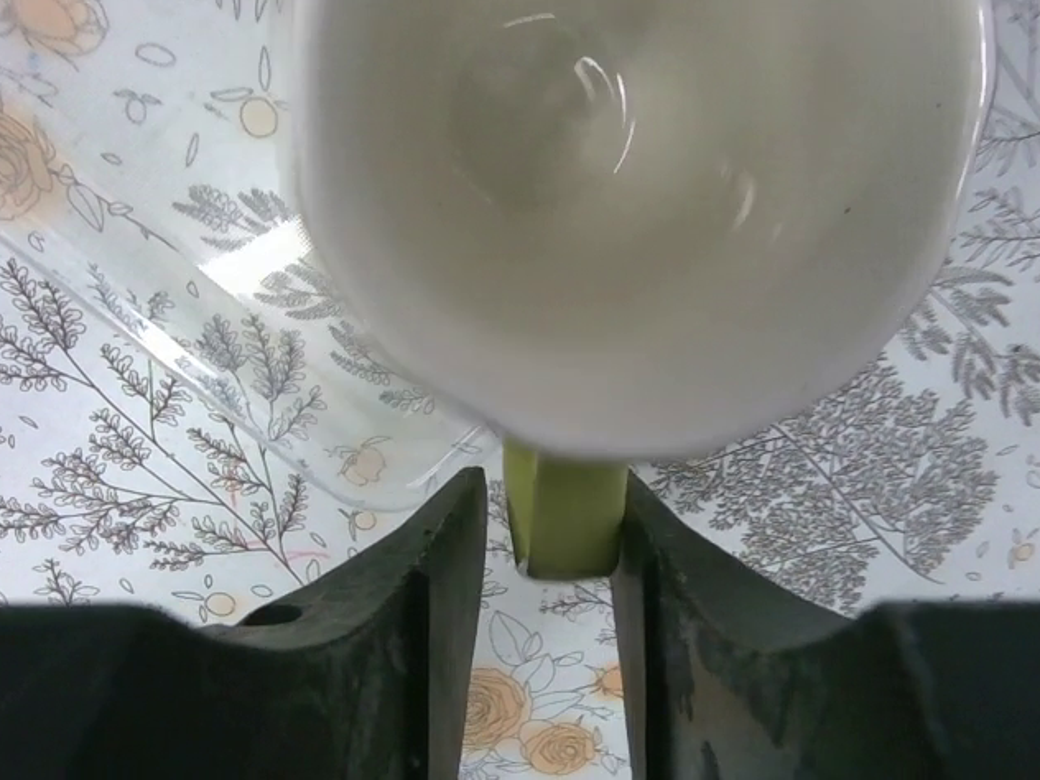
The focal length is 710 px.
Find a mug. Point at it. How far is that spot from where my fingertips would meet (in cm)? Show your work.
Where the fingertips would meet: at (544, 481), depth ≈ 14.9 cm
Mug: at (496, 114), depth ≈ 16.5 cm
Ahead = object depth − fingertip depth = 16.5 − 14.9 = 1.6 cm
Right of the fingertips ≈ -1.1 cm
Down from the fingertips ≈ -8.3 cm
Straight-line distance = √(ahead² + right² + down²) = √(1.6² + (-1.1)² + (-8.3)²) = 8.5 cm
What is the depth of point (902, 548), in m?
0.261
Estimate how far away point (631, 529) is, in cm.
12.0
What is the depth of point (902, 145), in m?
0.092
